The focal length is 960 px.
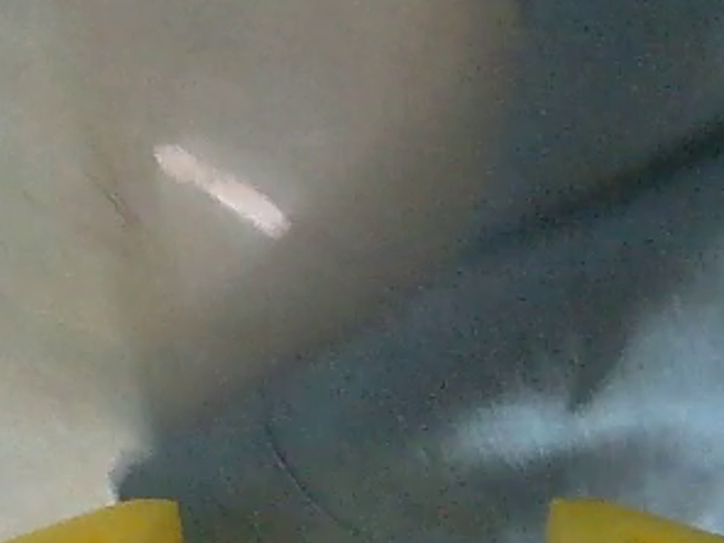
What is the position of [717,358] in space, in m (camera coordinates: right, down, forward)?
(0.039, 0.009, 0.106)

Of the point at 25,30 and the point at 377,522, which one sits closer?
the point at 25,30

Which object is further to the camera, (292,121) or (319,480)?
(319,480)

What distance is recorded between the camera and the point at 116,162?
87mm

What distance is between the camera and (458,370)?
0.337 ft

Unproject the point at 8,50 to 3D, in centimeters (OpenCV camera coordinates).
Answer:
(-3.0, -1.9, 7.9)

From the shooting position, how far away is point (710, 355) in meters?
0.105

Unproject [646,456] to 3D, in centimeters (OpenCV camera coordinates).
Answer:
(3.3, 2.1, 11.5)

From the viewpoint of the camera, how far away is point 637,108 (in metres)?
0.088

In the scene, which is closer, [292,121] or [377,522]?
[292,121]

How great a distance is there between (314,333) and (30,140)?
36mm

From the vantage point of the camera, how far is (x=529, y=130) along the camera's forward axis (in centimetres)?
8.9

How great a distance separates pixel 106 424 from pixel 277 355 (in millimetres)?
21

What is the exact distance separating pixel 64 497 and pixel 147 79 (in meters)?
0.056

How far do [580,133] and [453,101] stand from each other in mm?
12

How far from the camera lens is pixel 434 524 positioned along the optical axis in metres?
0.114

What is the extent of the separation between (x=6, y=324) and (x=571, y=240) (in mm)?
57

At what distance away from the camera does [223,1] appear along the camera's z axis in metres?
0.079

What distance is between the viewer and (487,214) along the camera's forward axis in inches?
3.77

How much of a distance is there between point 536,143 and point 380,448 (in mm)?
39

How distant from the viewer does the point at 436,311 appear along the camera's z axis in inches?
3.95
